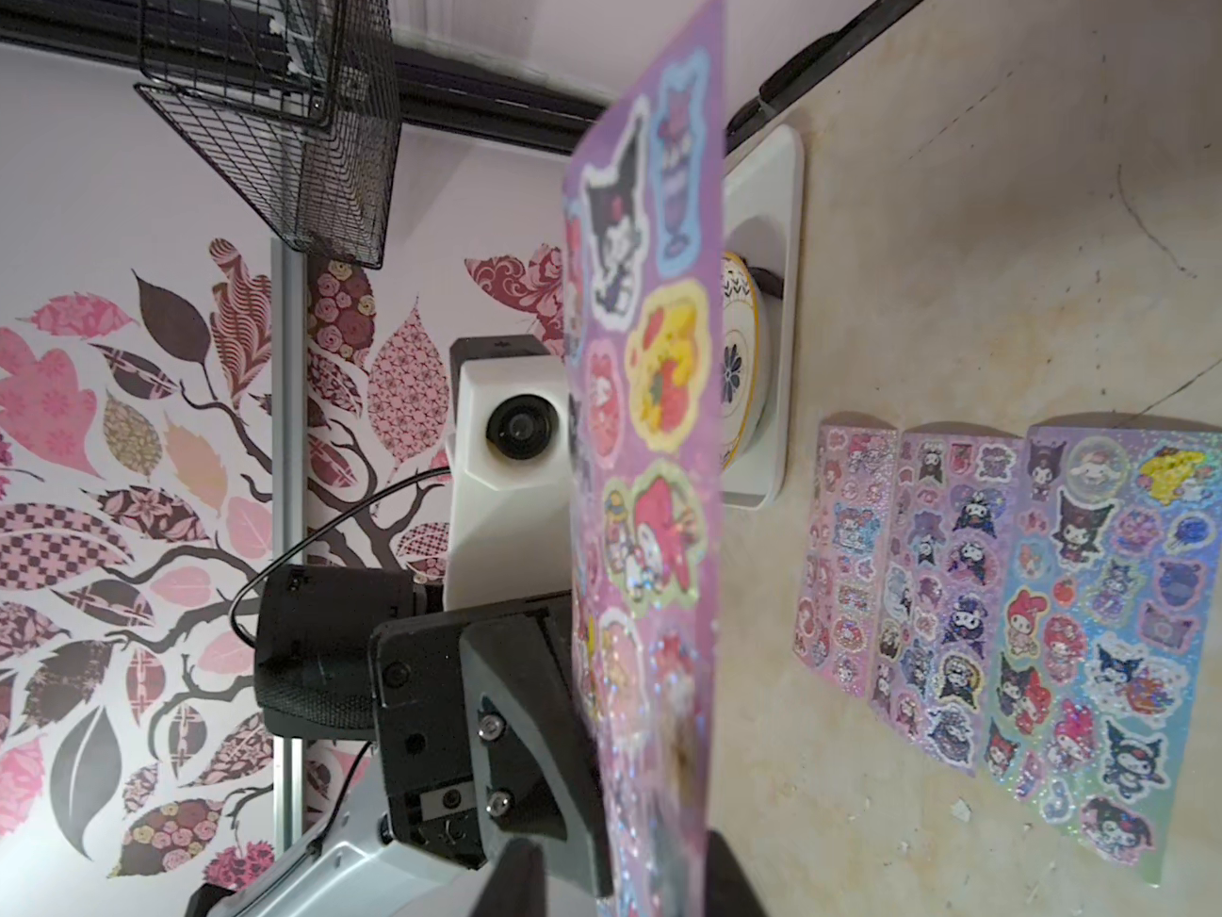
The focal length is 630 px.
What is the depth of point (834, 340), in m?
0.473
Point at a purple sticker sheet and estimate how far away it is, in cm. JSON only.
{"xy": [1127, 495], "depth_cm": 26.5}
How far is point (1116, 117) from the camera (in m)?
0.279
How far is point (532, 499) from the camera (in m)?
0.186
